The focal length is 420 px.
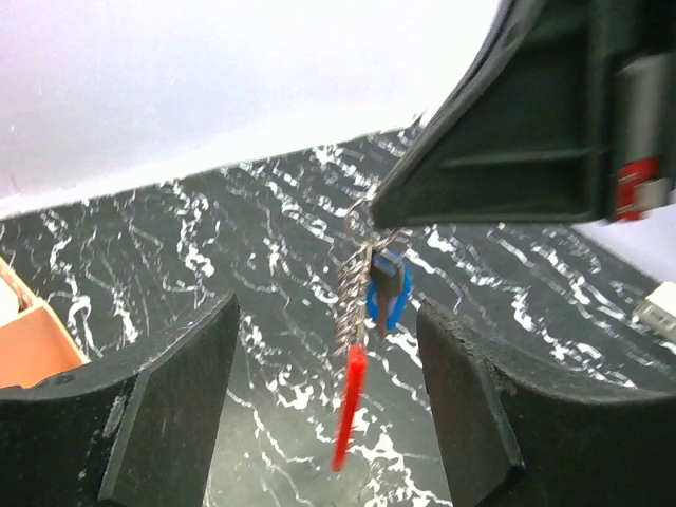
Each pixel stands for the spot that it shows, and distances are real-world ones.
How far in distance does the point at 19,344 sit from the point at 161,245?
207 mm

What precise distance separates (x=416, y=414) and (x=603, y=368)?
23.3 centimetres

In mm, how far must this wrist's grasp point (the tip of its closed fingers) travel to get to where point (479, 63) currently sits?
108

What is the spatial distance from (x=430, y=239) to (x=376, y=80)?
0.352 meters

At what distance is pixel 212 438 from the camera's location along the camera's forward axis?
119 mm

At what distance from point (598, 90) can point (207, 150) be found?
1.939ft

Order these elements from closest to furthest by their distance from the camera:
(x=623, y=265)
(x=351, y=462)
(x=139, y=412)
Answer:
(x=139, y=412) → (x=351, y=462) → (x=623, y=265)

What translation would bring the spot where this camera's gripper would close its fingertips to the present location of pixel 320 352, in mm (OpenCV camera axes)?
(-8, 78, 269)

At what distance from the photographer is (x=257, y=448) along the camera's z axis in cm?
34.0

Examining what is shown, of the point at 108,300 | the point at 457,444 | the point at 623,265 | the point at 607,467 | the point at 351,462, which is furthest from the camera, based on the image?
the point at 623,265

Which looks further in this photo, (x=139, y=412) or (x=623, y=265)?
(x=623, y=265)

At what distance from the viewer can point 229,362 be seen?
0.137 metres

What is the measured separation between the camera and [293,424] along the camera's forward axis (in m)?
0.360

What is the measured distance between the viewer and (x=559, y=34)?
12.3cm

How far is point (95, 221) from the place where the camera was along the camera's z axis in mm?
514

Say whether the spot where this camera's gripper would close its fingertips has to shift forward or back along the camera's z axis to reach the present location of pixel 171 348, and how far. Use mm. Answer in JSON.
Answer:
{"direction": "back", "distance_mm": 56}

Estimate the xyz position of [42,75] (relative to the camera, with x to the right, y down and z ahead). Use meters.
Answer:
(-0.325, -0.204, 0.462)

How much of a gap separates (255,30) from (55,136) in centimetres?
29.6

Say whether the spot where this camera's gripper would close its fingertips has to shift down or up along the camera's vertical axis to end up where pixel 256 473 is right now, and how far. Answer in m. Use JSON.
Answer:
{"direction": "down", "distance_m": 0.153}

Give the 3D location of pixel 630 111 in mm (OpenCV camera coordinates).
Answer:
(88, -43, 120)

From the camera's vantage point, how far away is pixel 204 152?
0.634 metres

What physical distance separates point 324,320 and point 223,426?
0.491 ft

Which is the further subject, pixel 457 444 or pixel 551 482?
pixel 457 444

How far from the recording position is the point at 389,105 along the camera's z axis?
2.669 ft

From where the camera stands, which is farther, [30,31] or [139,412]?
[30,31]

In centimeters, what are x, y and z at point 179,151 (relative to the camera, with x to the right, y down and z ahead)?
(-22.3, -15.5, 60.9)

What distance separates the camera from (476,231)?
60.6 centimetres
